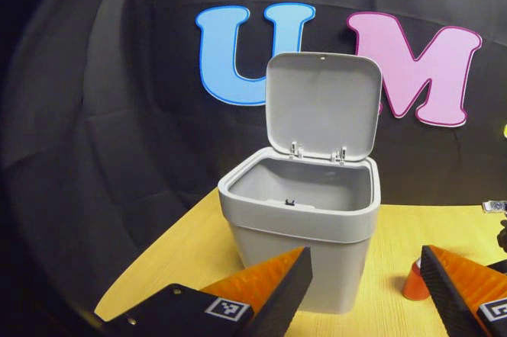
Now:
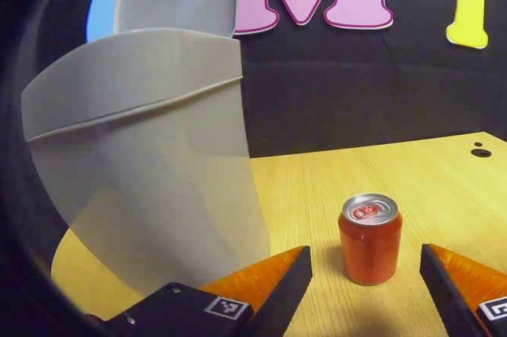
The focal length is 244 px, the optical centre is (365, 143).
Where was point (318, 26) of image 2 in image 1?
[409, 119]
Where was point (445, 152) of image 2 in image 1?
[481, 219]
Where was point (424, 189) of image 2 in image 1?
[458, 248]
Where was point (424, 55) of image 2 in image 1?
[483, 145]
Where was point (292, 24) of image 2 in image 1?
[390, 116]
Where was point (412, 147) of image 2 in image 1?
[458, 212]
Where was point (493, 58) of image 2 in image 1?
out of view
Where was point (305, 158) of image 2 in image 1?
hidden
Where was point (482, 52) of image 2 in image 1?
out of view
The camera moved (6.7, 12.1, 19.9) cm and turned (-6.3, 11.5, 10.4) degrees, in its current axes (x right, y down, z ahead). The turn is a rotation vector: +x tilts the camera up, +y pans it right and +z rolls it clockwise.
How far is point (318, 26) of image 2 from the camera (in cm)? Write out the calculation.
In image 1: (409, 119)
Lens distortion: too large to triangulate
Depth by eye ≈ 44.5 cm
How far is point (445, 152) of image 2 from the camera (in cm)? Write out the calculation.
In image 1: (481, 219)
Lens distortion: too large to triangulate
Depth by eye ≈ 61.5 cm
